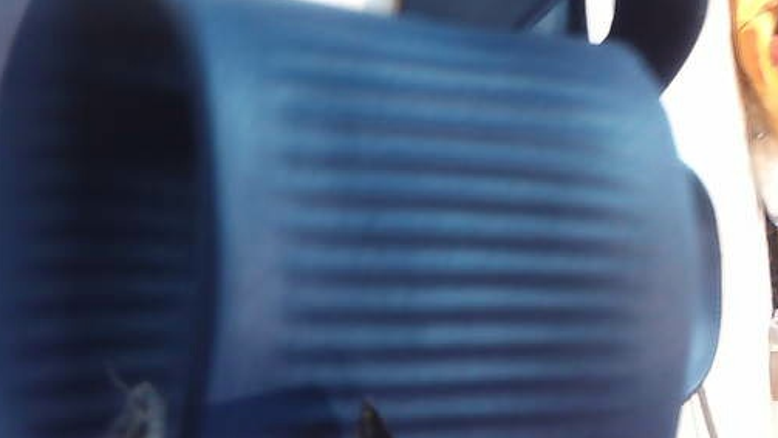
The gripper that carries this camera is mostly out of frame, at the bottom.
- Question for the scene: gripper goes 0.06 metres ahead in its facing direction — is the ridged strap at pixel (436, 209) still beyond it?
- No.
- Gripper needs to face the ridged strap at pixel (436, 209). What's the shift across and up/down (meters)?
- 0.027 metres right, 0.017 metres up.
